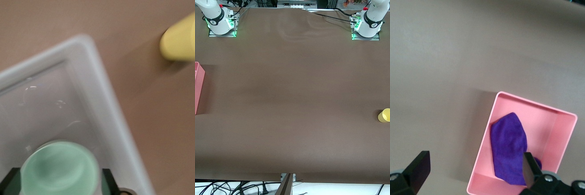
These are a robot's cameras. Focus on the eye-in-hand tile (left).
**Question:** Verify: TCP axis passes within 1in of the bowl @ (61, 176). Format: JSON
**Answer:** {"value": false}

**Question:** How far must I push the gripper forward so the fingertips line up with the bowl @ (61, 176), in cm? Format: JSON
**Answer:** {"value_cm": 15.2}

